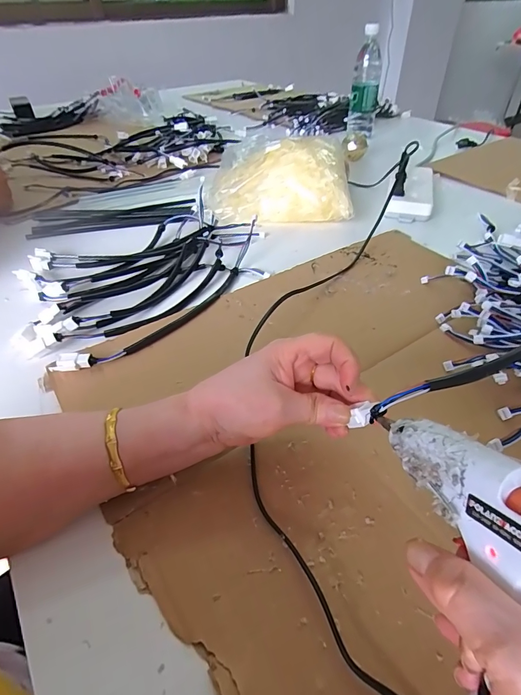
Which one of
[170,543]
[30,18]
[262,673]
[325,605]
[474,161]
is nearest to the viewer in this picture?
[262,673]

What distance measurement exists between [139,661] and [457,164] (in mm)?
1036

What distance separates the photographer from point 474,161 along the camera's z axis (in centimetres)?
87.9

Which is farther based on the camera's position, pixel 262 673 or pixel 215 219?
pixel 215 219

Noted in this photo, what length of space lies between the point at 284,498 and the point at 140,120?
1274mm

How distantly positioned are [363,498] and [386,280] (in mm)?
304

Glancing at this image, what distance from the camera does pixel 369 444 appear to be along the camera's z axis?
0.314 m

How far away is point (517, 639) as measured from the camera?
0.122 meters

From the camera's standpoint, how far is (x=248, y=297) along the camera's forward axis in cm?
46.9

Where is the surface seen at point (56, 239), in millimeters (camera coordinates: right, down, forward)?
(-328, -173, 609)

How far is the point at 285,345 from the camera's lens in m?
0.261

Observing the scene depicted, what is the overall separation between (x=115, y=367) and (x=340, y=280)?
292 millimetres

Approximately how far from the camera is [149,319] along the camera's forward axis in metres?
0.444

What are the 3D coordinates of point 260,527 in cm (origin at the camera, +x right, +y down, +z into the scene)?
(0.0, 12.4, 26.2)

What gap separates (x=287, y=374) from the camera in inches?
10.36

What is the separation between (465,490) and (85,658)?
0.230m

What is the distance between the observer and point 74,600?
0.239 meters

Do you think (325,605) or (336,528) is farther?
(336,528)

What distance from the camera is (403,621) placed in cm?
22.4

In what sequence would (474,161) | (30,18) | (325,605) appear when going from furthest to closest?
(30,18)
(474,161)
(325,605)

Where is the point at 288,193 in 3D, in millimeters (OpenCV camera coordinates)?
(46, -247, 611)

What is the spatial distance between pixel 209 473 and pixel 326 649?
0.438 feet

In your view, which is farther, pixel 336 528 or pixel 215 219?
pixel 215 219
